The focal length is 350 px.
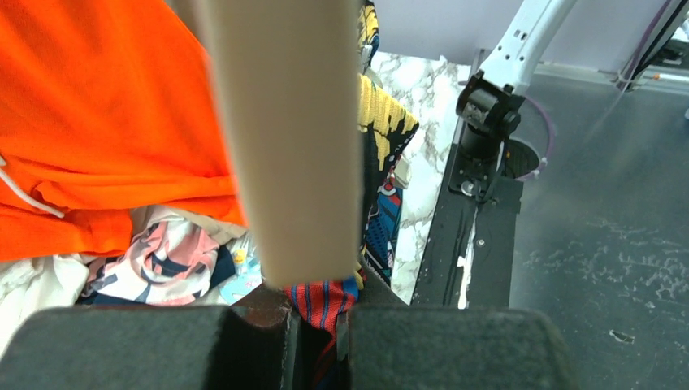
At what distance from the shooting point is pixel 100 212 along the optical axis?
0.466 m

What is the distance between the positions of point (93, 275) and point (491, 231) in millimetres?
563

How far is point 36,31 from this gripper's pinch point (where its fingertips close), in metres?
0.353

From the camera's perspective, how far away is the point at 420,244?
52.4cm

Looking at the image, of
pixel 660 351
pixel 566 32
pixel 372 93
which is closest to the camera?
pixel 372 93

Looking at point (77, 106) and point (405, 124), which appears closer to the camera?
point (405, 124)

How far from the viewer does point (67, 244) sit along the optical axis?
1.449 ft

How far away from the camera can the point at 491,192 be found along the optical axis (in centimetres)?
56.0

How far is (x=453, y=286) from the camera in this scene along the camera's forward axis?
483 millimetres

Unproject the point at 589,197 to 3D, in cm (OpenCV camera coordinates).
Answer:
(38.4, -0.4, 55.3)

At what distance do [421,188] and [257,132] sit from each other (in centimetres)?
54.7

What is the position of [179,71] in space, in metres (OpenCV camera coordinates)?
(-0.181, -0.137, 0.376)

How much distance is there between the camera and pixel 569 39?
70.9 cm

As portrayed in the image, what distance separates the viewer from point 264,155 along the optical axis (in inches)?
2.12

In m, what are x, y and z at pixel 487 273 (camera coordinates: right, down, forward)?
(0.194, 0.103, 0.489)

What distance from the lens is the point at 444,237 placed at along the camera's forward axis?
52.7 centimetres

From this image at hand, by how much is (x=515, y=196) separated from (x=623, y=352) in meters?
0.245

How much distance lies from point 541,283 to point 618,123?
38.3 cm

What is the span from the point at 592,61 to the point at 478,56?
227mm

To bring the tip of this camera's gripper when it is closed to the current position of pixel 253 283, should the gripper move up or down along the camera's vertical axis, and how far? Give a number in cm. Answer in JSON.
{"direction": "down", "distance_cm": 10.1}

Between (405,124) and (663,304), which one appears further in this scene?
(663,304)

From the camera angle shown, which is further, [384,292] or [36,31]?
[36,31]

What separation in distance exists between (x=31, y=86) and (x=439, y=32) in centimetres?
72.5

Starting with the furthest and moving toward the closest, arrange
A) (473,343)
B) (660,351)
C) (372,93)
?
(660,351), (372,93), (473,343)

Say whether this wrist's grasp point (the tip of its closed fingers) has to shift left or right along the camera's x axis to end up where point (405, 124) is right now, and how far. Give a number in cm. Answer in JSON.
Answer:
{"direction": "right", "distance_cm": 2.3}

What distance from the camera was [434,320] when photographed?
33 mm

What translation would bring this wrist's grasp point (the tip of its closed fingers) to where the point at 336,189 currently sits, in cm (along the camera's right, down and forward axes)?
(0.5, -2.0, -8.9)
